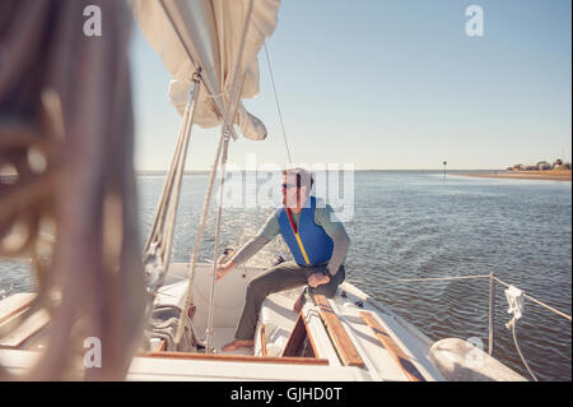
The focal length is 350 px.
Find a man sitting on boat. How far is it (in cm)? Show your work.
Position in the image: (304, 248)
Endpoints: (234, 350), (320, 202)
Span in pixels = √((320 - 234)² + (350 - 202)²) = 171 px
Real span ≈ 132.7 cm
Distance from the camera = focal length · real span / span in pixels = 350 · 132.7 / 171 = 271.6 cm
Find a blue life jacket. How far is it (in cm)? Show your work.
Position in the image: (306, 236)
Endpoints: (284, 207), (322, 262)
Span in pixels = √((322 - 284)² + (262 - 207)²) = 67 px
Real span ≈ 52.4 cm
Distance from the camera = focal length · real span / span in pixels = 350 · 52.4 / 67 = 273.7 cm
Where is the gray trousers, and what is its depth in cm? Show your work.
Position in the image: (276, 285)
Endpoints: (234, 334), (343, 264)
Span in pixels = √((343 - 234)² + (334 - 264)²) = 130 px
Real span ≈ 100.6 cm
Distance from the camera = focal length · real span / span in pixels = 350 · 100.6 / 130 = 270.8 cm
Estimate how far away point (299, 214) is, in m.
2.735
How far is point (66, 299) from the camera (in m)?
0.821
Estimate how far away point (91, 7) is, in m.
0.867
